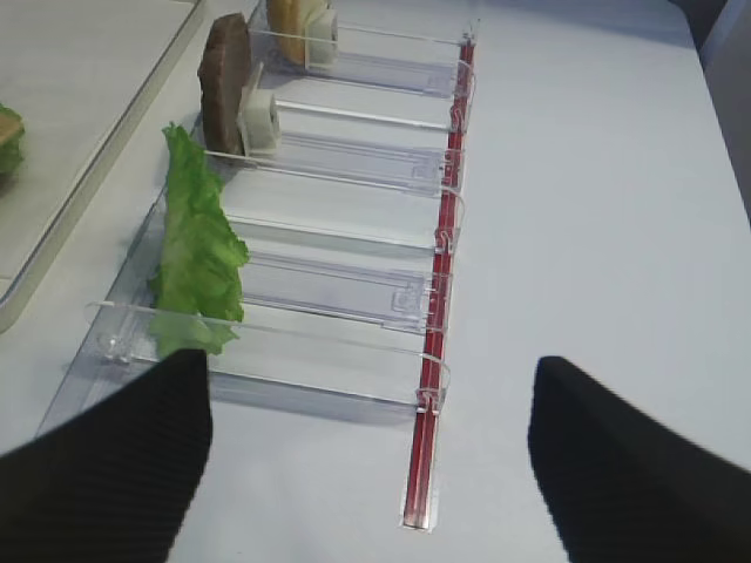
Input: Sideways move to line up with the red strip @ column 440, row 293, please. (Unit: millimeters) No need to be exact.
Output: Right 39 mm
Input: How close are the fingertips to the lettuce @ column 198, row 248, distance-wise? (Unit: millimeters) No need to be exact.
Output: 168 mm
